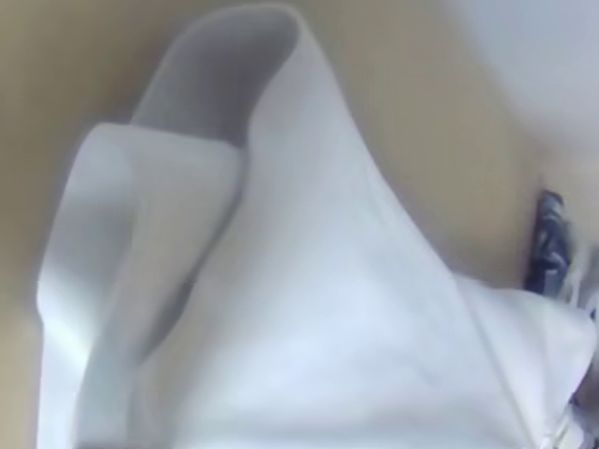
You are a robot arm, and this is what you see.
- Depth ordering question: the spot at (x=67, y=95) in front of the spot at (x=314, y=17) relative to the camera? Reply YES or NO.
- YES
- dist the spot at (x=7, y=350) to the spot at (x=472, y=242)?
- Estimated: 37.1 centimeters.
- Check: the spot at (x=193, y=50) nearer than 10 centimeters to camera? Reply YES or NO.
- NO
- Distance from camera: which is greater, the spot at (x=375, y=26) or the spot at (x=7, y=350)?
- The spot at (x=375, y=26).
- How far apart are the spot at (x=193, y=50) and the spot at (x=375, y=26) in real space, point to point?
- Around 16.6 centimeters, point to point.
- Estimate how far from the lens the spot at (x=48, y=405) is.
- About 11.3 centimeters from the camera.
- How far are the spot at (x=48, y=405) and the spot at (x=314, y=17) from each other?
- Straight line: 19.3 centimeters.
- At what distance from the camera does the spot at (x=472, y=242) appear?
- Its depth is about 42.8 centimeters.
